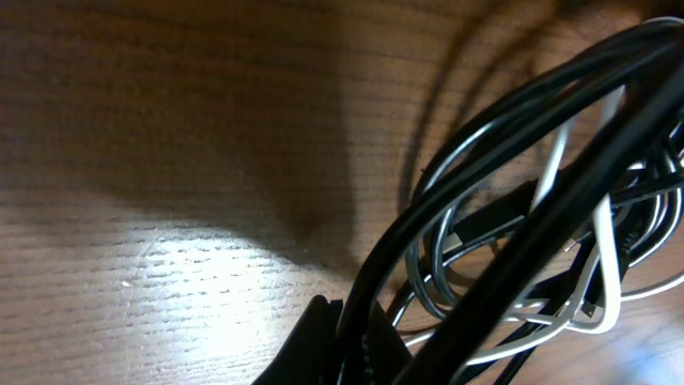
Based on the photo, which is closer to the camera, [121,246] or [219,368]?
[121,246]

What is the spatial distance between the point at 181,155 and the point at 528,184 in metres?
0.103

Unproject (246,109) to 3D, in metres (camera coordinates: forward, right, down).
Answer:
(0.073, -0.021, -0.017)

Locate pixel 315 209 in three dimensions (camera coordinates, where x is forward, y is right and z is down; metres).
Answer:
(0.094, -0.008, 0.004)

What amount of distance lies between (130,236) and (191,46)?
0.149ft

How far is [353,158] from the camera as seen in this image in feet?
0.293

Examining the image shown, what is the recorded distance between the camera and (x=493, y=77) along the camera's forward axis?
91mm

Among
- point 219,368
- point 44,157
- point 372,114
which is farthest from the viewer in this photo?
point 219,368

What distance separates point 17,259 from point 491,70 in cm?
11.8

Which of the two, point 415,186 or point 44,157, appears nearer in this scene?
point 44,157

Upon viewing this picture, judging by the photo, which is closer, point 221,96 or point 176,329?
point 221,96

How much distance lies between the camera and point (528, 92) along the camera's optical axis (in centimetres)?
8.2

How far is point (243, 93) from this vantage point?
71 mm

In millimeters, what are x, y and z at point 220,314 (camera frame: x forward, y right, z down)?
(102, -37, 36)

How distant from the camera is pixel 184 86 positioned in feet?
0.217

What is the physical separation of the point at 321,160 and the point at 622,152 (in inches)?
2.32

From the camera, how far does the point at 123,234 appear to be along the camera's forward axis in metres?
0.078

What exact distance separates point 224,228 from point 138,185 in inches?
0.87

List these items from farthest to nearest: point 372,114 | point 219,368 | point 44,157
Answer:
point 219,368
point 372,114
point 44,157

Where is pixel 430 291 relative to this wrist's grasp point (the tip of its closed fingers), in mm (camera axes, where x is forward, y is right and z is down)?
(28, 31, 1)

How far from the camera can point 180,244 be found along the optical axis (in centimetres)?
8.5

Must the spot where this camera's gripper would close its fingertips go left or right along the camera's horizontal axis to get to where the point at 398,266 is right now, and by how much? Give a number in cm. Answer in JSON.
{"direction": "right", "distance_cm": 1.9}

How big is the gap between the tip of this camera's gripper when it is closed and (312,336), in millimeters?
26

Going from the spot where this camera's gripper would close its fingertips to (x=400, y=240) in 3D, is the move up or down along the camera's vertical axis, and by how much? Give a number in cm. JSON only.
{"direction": "up", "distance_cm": 2.2}

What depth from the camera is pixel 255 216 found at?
0.290 ft

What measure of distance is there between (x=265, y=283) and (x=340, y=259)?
0.077 ft

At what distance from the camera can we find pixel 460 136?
90 mm
